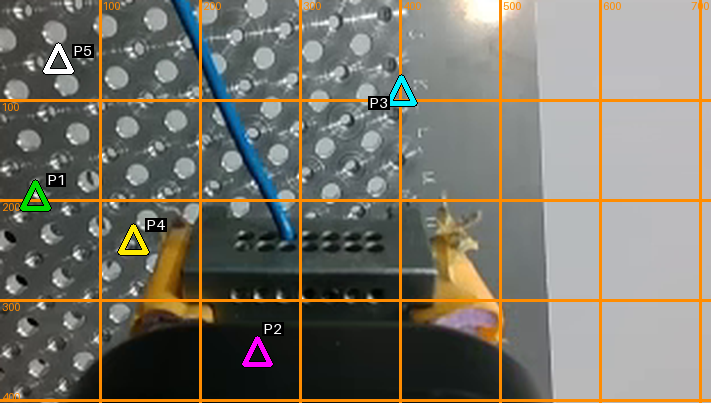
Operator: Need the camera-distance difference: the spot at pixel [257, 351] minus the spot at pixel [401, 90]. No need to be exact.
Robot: -22 cm
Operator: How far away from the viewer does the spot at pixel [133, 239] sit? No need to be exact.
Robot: 30 cm
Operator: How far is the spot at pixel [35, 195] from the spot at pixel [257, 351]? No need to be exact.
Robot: 24 cm
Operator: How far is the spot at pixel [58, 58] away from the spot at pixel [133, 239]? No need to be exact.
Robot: 8 cm
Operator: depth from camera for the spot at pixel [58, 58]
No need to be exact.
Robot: 27 cm
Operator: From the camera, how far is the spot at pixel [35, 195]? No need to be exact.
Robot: 29 cm
